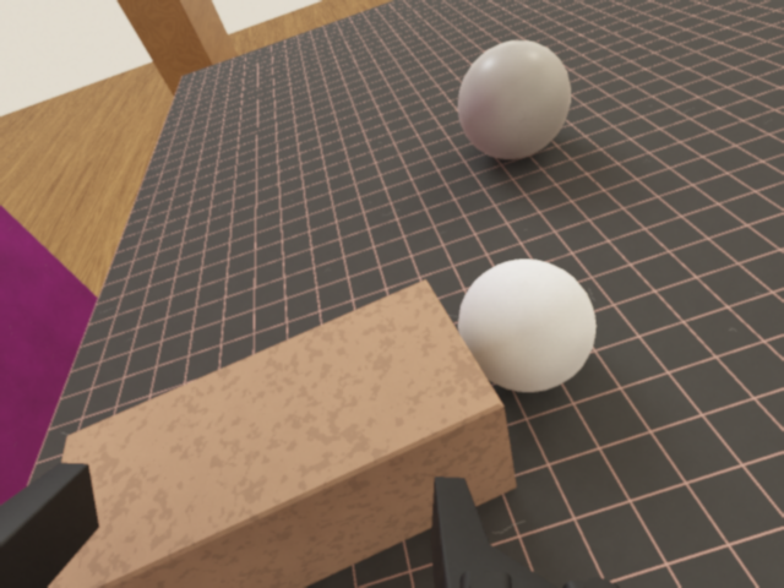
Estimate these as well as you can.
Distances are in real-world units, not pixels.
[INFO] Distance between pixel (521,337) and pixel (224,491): 9 cm
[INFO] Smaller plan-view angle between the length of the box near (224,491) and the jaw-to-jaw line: 21°
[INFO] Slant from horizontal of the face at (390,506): 90°
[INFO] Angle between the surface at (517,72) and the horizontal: 38°
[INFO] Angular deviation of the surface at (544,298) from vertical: 67°
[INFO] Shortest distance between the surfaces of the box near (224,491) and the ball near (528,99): 12 cm
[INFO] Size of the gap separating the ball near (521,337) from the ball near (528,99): 9 cm
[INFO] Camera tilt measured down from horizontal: 44°
